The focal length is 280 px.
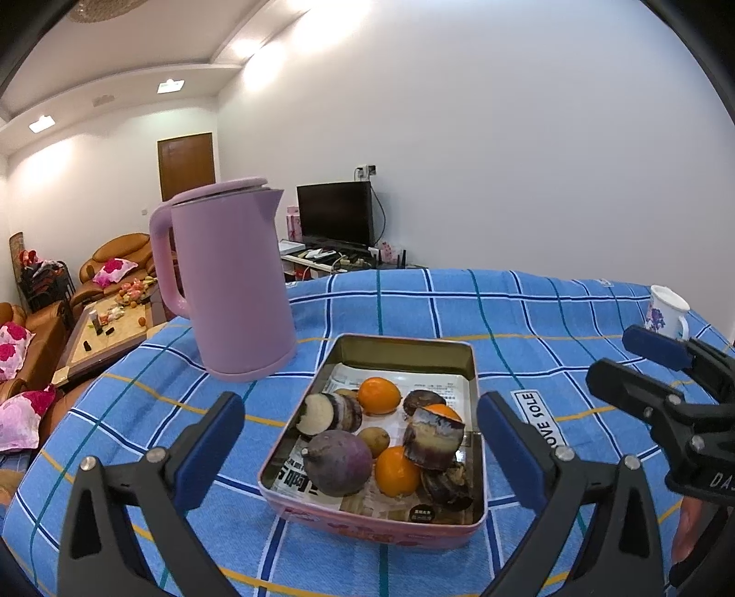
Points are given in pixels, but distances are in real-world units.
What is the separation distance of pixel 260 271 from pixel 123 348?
4.211 ft

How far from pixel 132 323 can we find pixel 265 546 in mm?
1567

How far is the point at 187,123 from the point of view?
282.8 centimetres

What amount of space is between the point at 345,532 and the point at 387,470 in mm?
56

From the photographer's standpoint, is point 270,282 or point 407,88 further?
point 407,88

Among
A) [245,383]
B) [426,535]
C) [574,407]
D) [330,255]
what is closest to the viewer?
[426,535]

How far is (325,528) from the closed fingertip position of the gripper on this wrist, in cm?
11.9

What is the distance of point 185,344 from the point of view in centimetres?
34.9

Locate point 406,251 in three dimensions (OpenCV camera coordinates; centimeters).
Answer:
(30.1, -40.9, 177.4)

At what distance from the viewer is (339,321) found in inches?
16.21

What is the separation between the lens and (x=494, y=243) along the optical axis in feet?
4.423

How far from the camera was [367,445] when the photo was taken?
0.204m

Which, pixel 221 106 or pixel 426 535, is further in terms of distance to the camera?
pixel 221 106

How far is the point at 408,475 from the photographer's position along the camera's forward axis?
0.172 m

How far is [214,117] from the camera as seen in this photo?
3076mm

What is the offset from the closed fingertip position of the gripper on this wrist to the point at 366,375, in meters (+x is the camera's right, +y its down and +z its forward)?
(0.008, 0.035, 0.185)

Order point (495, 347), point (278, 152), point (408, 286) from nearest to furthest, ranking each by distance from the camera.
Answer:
point (495, 347), point (408, 286), point (278, 152)

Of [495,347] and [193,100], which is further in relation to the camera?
[193,100]

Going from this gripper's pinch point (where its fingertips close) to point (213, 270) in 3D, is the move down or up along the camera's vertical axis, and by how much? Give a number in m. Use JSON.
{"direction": "up", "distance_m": 0.080}

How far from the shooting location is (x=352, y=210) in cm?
179.4

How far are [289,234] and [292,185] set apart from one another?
0.471 metres

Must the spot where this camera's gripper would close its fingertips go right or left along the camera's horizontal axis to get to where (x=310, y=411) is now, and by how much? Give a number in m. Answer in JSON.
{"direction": "left", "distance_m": 0.041}

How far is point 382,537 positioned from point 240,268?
0.889 feet

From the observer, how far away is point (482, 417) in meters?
0.100

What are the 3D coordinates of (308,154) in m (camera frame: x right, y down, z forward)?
(-0.439, -1.350, 2.076)

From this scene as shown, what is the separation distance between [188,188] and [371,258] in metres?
3.321

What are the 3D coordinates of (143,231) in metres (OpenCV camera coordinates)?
(-3.032, -1.157, 2.936)
